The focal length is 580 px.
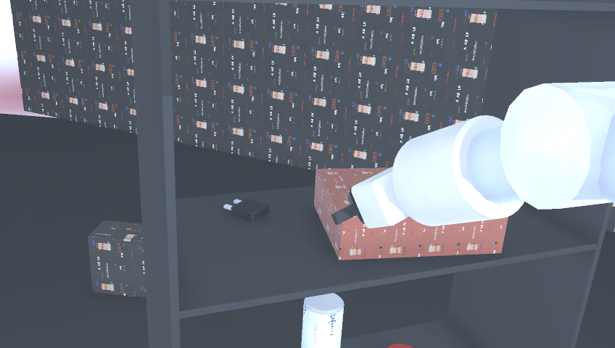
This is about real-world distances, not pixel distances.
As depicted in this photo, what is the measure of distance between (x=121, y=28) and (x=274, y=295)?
371.4 centimetres

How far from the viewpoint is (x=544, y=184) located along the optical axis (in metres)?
0.30

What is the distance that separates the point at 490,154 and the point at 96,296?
2151mm

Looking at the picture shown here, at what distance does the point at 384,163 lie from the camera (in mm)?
3441

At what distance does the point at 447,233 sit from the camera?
70.5 cm

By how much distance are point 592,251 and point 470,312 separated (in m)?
0.32

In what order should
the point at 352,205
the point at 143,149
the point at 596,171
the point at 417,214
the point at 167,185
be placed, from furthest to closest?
the point at 143,149 → the point at 167,185 → the point at 352,205 → the point at 417,214 → the point at 596,171

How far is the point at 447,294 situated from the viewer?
2.37 m

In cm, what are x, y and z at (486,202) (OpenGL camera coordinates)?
(11.2, -1.8, -36.1)

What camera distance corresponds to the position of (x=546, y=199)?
0.30m

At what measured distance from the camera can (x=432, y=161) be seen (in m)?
0.38

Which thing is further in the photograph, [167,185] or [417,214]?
[167,185]

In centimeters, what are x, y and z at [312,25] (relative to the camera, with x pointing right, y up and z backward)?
(3.2, 87.0, -335.7)

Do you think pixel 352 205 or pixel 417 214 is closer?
pixel 417 214

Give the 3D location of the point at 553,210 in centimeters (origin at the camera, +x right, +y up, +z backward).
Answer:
(36.0, -5.4, -84.1)

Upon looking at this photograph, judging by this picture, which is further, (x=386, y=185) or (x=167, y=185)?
(x=167, y=185)

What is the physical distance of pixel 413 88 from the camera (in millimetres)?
3229

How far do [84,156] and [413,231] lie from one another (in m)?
3.36

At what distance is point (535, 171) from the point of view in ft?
0.99

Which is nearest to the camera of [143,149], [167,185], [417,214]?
[417,214]

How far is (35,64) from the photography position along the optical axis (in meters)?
4.37

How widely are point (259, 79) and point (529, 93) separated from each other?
3.38m

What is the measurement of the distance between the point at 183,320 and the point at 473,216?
1.90 meters
